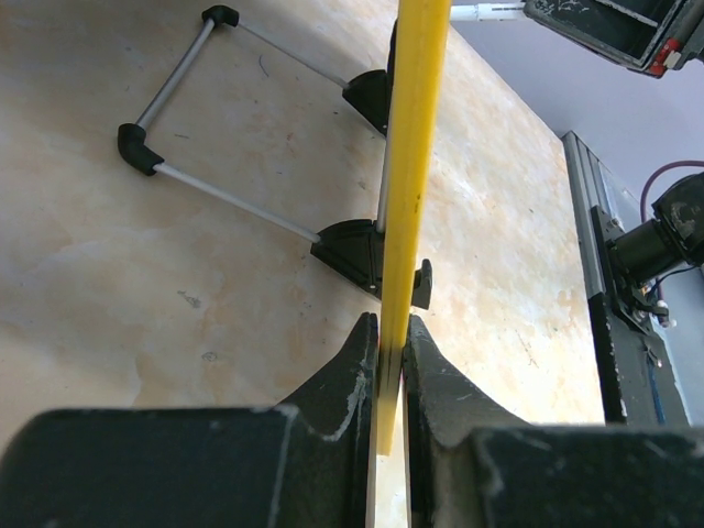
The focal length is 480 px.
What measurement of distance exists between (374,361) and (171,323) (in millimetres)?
103

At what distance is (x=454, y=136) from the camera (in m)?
0.46

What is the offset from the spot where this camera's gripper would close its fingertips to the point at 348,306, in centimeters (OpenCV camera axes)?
(-1.4, 0.3, 10.5)

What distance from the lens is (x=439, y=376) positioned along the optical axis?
0.346ft

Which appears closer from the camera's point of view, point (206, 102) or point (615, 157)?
point (206, 102)

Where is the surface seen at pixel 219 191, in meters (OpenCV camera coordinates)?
(-0.064, -0.035, 0.236)

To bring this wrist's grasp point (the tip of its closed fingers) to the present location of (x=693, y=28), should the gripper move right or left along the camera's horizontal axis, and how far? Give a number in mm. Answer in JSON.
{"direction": "right", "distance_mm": 186}

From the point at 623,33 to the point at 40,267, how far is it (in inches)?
12.81

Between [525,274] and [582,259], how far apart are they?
171 mm

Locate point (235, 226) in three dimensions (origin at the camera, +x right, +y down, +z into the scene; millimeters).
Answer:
(-56, -18, 235)

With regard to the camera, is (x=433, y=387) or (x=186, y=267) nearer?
(x=433, y=387)

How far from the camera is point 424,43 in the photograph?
6.3 cm

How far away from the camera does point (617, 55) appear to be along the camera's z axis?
276mm

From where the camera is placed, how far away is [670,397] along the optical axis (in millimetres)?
448

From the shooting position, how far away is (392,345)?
0.11m

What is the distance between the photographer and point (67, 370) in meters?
0.16

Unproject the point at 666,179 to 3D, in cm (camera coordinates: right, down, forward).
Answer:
(54.9, -14.7, 78.3)

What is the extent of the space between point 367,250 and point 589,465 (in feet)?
0.72

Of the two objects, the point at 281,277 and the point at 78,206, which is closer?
the point at 78,206

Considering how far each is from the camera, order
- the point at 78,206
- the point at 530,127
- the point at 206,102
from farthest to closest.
the point at 530,127
the point at 206,102
the point at 78,206

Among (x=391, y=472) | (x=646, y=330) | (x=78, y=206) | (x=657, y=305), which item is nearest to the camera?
(x=78, y=206)

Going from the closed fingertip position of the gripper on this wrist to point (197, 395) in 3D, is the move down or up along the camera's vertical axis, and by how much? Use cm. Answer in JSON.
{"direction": "down", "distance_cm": 3.0}

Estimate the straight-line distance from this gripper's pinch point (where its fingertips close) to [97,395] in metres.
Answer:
0.10

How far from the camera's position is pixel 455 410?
0.282 feet

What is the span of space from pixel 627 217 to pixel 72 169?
0.76m

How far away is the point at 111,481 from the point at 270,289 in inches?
7.73

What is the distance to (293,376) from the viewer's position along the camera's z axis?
21.1 cm
